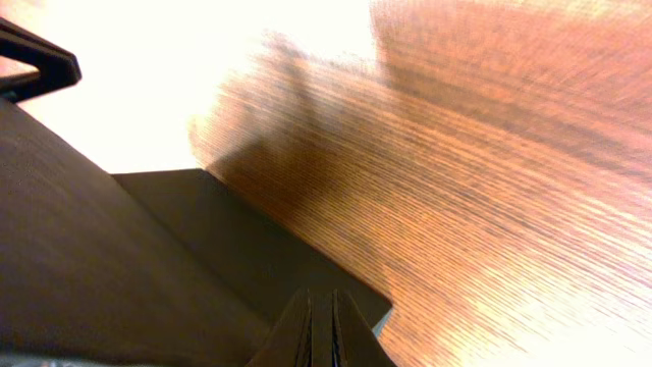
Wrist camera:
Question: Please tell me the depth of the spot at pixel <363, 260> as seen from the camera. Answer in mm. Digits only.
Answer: 218

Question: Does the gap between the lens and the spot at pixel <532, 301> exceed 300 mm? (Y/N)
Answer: N

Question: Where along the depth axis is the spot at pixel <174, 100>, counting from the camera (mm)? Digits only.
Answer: 309

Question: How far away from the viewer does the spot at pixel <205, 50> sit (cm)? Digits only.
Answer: 27.8

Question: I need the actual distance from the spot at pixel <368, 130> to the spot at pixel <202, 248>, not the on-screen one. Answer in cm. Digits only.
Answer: 12.4

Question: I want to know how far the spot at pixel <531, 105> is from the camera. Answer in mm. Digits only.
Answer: 157

